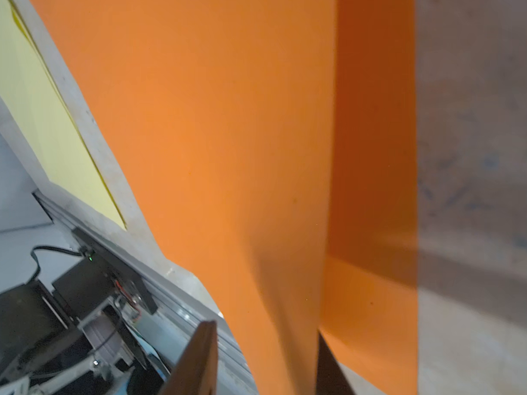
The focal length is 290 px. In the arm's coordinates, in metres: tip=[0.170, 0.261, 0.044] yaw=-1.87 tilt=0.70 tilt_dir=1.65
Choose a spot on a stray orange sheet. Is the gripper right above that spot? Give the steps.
Stray orange sheet: at (190, 1)
Going straight down, the gripper lands at: (308, 255)
Error right in the picture ≈ -0.044 m
Error up in the picture ≈ 0.079 m
Picture right, in the arm's axes = (cos(yaw), sin(yaw)) = (cos(-1.87), sin(-1.87)) = (-0.295, -0.956)
Picture up, in the arm's axes = (-sin(yaw), cos(yaw)) = (0.956, -0.295)
Move = error right * picture right + error up * picture up = -0.044 * (-0.295, -0.956) + 0.079 * (0.956, -0.295) = (0.089, 0.019) m
Target = tip + move = (0.170, 0.261) + (0.089, 0.019) = (0.259, 0.280) m
Length of the move = sqrt(0.089^2 + 0.019^2) = 0.091 m
Lined up (within 0.02 m)? 0.091 >= 0.02, so no
